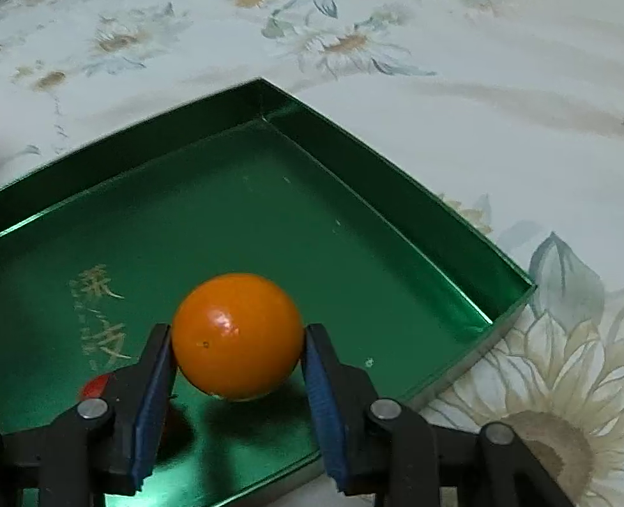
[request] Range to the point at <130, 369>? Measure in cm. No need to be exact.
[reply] 9 cm
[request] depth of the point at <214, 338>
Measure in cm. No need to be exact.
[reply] 10 cm
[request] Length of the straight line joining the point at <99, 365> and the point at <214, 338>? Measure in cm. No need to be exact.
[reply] 9 cm
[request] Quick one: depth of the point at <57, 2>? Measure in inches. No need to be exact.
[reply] 27 in
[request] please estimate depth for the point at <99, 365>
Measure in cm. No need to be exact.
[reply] 15 cm
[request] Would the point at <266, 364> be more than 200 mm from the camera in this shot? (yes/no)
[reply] No
